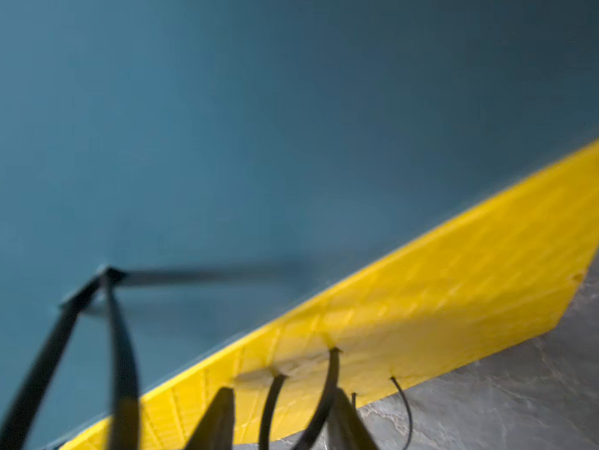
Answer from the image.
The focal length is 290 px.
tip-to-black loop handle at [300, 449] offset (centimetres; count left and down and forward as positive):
(0, 1, -1)
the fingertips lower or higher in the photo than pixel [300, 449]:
higher
